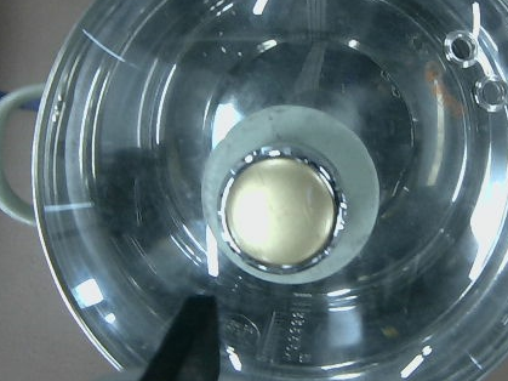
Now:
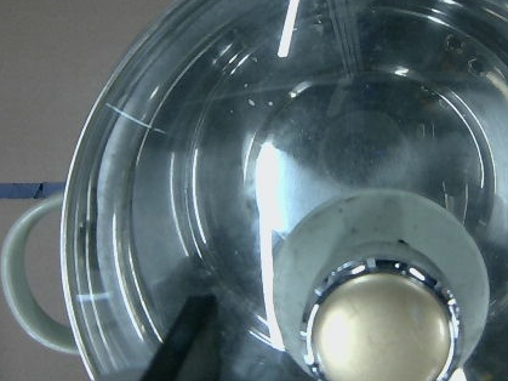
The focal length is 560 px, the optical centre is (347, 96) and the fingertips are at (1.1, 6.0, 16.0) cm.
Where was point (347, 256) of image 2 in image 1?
[268, 144]
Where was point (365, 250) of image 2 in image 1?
[283, 143]
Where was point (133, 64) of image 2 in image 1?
out of view
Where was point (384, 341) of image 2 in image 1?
[281, 211]
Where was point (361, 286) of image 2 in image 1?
[273, 167]
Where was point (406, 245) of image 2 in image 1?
[317, 150]
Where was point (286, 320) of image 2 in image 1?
[210, 201]
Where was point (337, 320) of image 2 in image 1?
[249, 188]
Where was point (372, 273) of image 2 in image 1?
[285, 158]
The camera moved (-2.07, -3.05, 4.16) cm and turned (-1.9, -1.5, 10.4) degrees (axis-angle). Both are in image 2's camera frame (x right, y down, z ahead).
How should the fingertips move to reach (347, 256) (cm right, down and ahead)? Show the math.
In image 1: (268, 144)
Lens distortion: small
With the camera's turn undone = (268, 144) rotated by (1.9, 1.5, -10.4) degrees = (291, 137)
Shift in y = 137 - 256 = -119 px
Pixels from centre = 137 - 96 = 41 px
Depth = (focal length × move down - pixels from centre × move ahead) / shift = (560 × (-3.05) - 41 × 4.16) / (-119) = (-1708 - 170.56) / (-119) = -1878.56 / (-119) = 15.8 cm
Right of the camera = (x - centre x) × depth / focal length = (347 - 347) × 15.8 / 560 = 0.0 cm
Down from the camera = (y - centre y) × depth / focal length = (256 - 96) × 15.8 / 560 = 4.5 cm
Offset = (right, down, depth) - fingertips = (0.0, 4.5, 15.8) - (1.1, 6.0, 16.0) = (-1.1, -1.5, -0.2) cm
Would closing now pinch that exact spot? maybe
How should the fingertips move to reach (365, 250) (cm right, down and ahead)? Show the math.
In image 1: (283, 143)
Lens distortion: small
With the camera's turn undone = (283, 143) rotated by (1.9, 1.5, -10.4) degrees = (306, 134)
Shift in y = 134 - 250 = -116 px
Pixels from centre = 134 - 96 = 38 px
Depth = (focal length × move down - pixels from centre × move ahead) / shift = (560 × (-3.05) - 38 × 4.16) / (-116) = (-1708 - 158.08) / (-116) = -1866.08 / (-116) = 16.1 cm
Right of the camera = (x - centre x) × depth / focal length = (365 - 347) × 16.1 / 560 = 0.5 cm
Down from the camera = (y - centre y) × depth / focal length = (250 - 96) × 16.1 / 560 = 4.4 cm
Offset = (right, down, depth) - fingertips = (0.5, 4.4, 16.1) - (1.1, 6.0, 16.0) = (-0.6, -1.6, 0.1) cm
Would closing now pinch that exact spot? maybe
